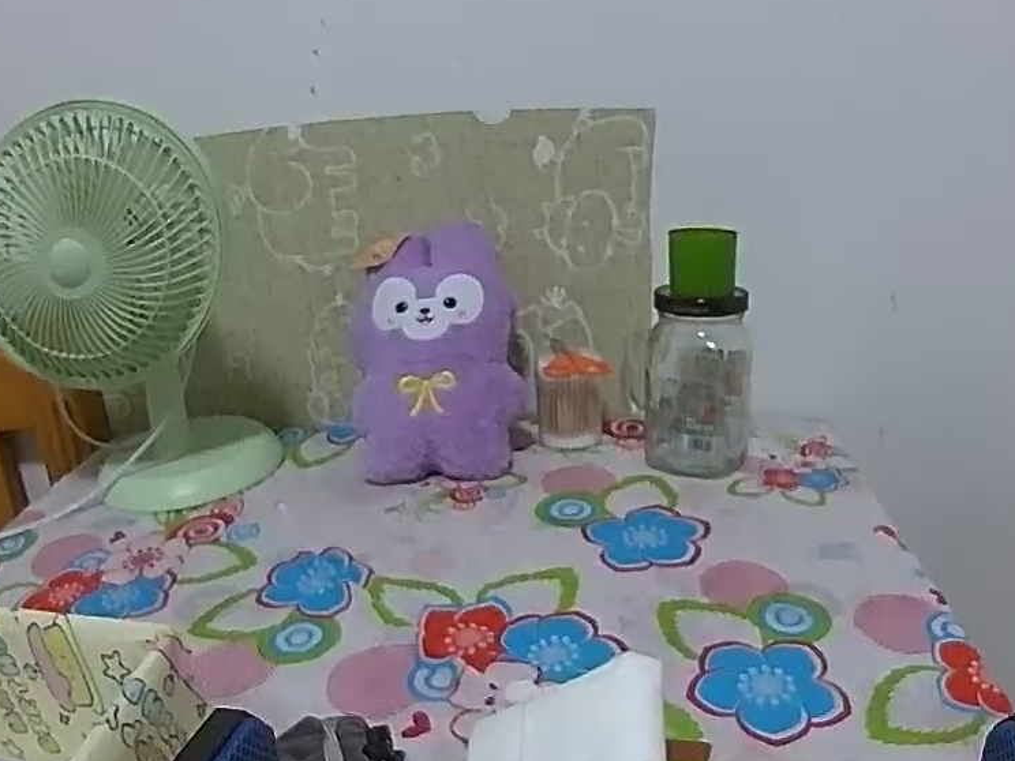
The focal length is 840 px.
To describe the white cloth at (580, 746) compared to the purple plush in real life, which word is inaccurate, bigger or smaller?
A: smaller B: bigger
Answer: B
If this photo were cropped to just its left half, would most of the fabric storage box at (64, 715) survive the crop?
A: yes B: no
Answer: A
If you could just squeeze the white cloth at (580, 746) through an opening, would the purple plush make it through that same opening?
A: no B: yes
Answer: A
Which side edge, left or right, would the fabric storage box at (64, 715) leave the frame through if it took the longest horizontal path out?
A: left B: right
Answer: B
